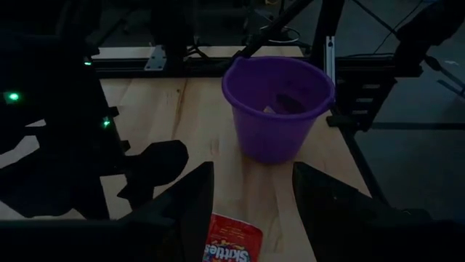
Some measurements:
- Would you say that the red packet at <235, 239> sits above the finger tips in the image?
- No.
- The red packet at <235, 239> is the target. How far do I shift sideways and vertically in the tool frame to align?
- Left 0.010 m, down 0.178 m.
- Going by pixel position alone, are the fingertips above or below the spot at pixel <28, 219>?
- Above.
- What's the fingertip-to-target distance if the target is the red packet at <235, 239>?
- 0.229 m.
